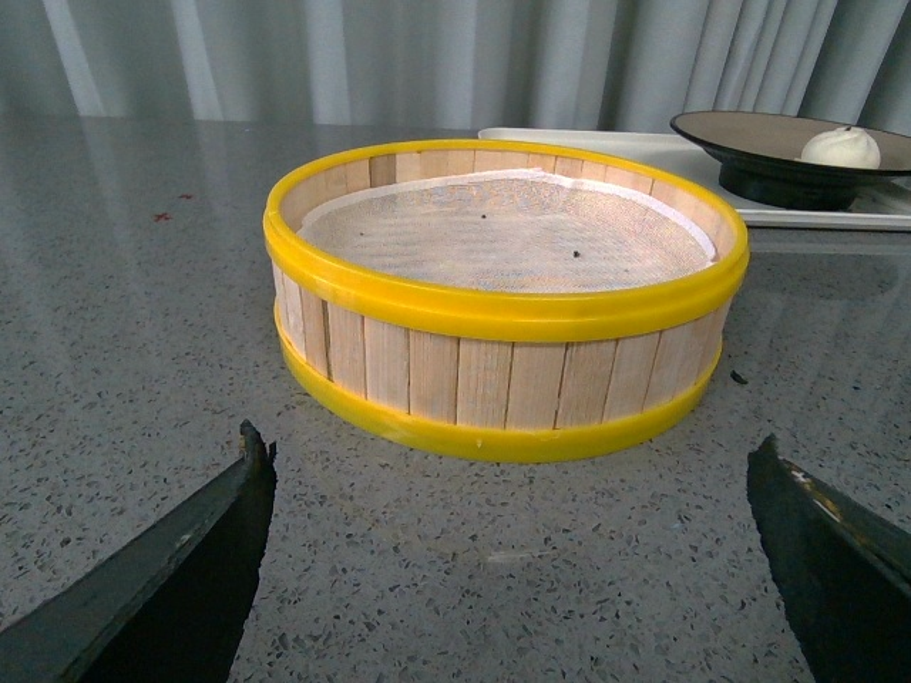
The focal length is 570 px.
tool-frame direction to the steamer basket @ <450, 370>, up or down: down
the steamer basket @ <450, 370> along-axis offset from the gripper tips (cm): 8.7
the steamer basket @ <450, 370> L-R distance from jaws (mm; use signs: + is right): -10
